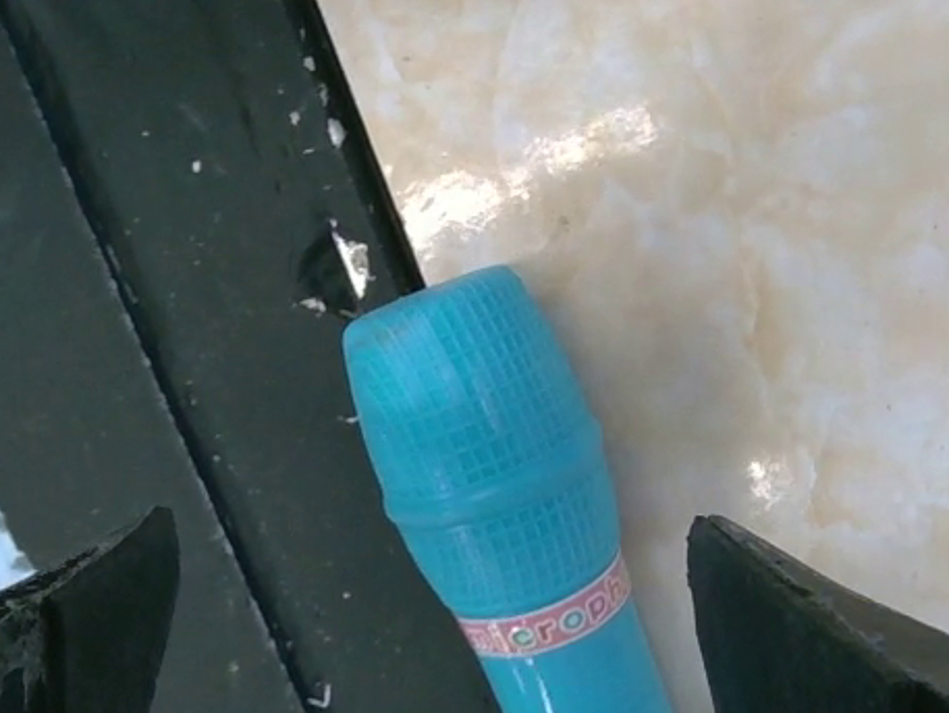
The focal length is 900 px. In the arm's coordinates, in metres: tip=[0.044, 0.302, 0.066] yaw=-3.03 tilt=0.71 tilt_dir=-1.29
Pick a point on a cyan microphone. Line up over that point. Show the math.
Cyan microphone: pixel (520, 529)
Spot straight below the gripper: (444, 508)
Offset right in the image ≈ 0.014 m
Offset up in the image ≈ -0.005 m
Image right, in the arm's axes = (cos(yaw), sin(yaw)) = (cos(-3.03), sin(-3.03)) = (-0.994, -0.111)
Image up, in the arm's axes = (-sin(yaw), cos(yaw)) = (0.111, -0.994)
Move = offset right × image right + offset up × image up = 0.014 × (-0.994, -0.111) + (-0.005) × (0.111, -0.994) = (-0.014, 0.003) m
Goal = tip + move = (0.044, 0.302) + (-0.014, 0.003) = (0.030, 0.305) m
Distance to move = √((-0.014)² + 0.003²) = 0.014 m
Lined up before moving (within 0.02 m)? 0.014 < 0.02, so yes
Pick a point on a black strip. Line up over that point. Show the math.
Black strip: pixel (136, 217)
Spot straight below the gripper: (444, 508)
Offset right in the image ≈ -0.077 m
Offset up in the image ≈ 0.053 m
Image right, in the arm's axes = (cos(yaw), sin(yaw)) = (cos(-3.03), sin(-3.03)) = (-0.994, -0.111)
Image up, in the arm's axes = (-sin(yaw), cos(yaw)) = (0.111, -0.994)
Move = offset right × image right + offset up × image up = -0.077 × (-0.994, -0.111) + 0.053 × (0.111, -0.994) = (0.082, -0.044) m
Goal = tip + move = (0.044, 0.302) + (0.082, -0.044) = (0.126, 0.258) m
Distance to move = √(0.082² + (-0.044)²) = 0.093 m
Lined up before moving (within 0.02 m)? 0.093 ≥ 0.02, so no
